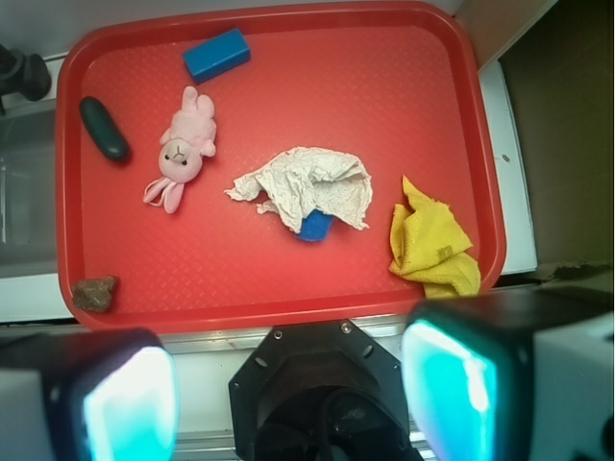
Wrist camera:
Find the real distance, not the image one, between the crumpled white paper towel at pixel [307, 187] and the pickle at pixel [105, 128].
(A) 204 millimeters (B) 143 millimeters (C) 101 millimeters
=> (A)
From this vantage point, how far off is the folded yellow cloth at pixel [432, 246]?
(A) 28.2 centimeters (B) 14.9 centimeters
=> (A)
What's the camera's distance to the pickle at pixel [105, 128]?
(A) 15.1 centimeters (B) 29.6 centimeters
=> (B)
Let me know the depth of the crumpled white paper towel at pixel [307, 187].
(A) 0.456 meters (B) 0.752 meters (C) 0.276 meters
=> (C)
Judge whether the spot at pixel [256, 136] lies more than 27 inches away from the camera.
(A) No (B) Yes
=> (A)
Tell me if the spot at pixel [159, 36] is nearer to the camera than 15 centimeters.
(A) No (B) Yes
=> (A)
